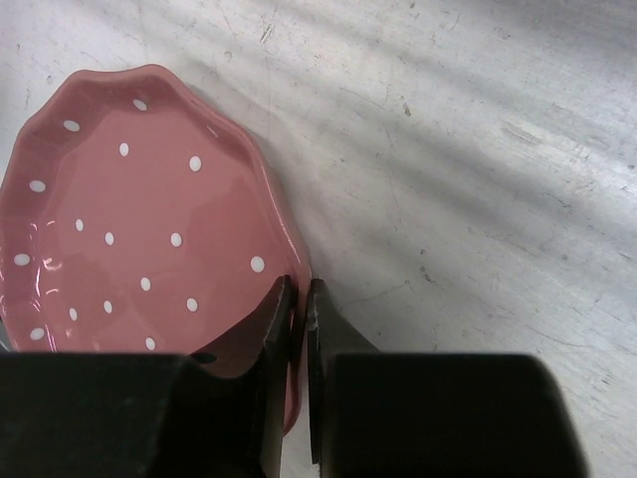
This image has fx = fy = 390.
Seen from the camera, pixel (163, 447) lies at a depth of 3 centimeters.
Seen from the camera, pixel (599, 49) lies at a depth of 11 centimeters.
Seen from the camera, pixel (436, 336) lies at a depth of 14 centimeters.
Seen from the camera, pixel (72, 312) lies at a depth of 21 centimeters.
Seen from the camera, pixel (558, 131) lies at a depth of 11 centimeters.
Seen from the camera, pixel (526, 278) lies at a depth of 12 centimeters.
